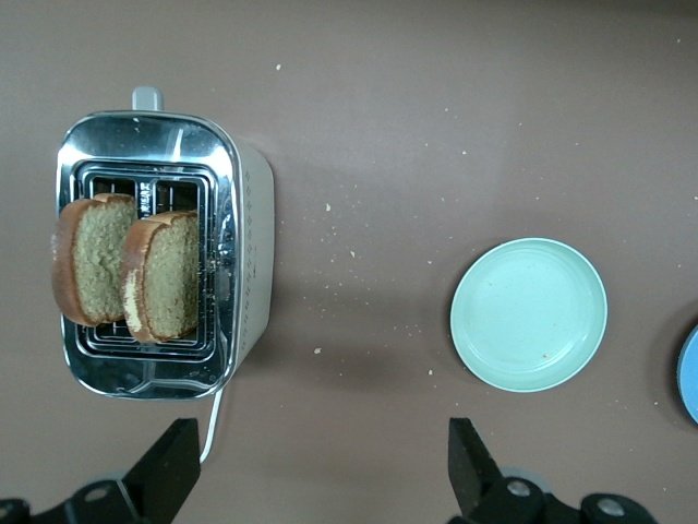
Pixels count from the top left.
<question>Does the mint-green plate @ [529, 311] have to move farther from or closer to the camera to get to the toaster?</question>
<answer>closer</answer>
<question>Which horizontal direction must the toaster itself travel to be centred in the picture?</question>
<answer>right</answer>
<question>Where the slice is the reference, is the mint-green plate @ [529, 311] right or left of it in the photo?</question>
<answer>right</answer>
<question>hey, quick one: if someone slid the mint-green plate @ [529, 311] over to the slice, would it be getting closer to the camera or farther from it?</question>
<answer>closer</answer>
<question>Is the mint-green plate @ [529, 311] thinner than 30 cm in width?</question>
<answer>yes</answer>
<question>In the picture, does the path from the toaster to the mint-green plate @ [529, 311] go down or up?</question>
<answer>down</answer>
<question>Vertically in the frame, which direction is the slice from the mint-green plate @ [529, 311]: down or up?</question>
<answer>up</answer>
